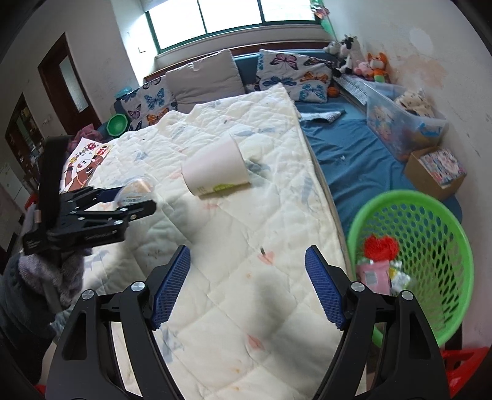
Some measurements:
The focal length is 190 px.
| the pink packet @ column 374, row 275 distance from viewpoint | 264 mm |
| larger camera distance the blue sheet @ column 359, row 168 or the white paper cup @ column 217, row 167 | The blue sheet |
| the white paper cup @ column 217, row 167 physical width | 83 mm |
